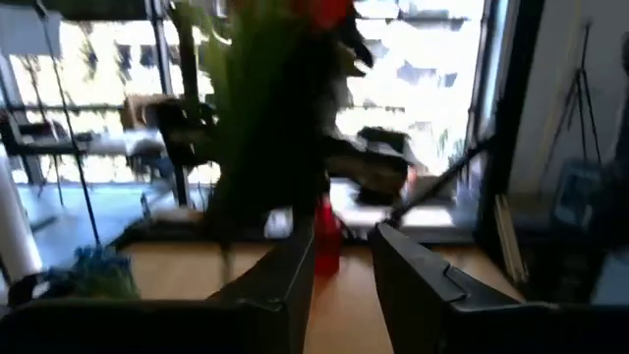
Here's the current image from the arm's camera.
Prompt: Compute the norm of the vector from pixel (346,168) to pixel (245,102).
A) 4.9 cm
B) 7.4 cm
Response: B) 7.4 cm

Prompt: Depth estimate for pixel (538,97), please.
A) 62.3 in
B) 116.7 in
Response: B) 116.7 in

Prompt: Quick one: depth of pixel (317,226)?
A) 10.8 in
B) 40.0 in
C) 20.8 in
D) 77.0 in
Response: C) 20.8 in

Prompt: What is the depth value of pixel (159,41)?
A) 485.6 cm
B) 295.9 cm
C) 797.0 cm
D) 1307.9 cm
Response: B) 295.9 cm

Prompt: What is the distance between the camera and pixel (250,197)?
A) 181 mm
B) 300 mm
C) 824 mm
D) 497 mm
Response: A) 181 mm

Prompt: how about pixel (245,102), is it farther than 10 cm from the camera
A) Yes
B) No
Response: A) Yes

